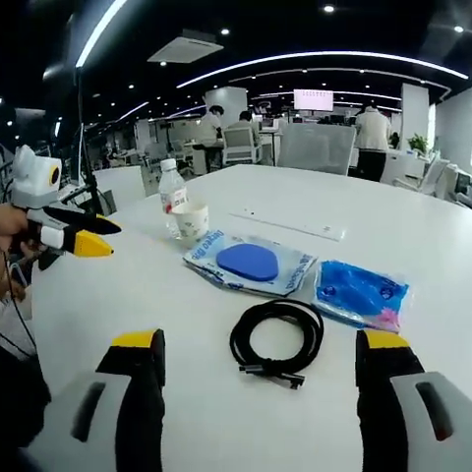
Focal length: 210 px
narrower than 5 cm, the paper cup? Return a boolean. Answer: false
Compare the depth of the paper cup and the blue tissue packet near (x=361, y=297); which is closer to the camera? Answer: the blue tissue packet
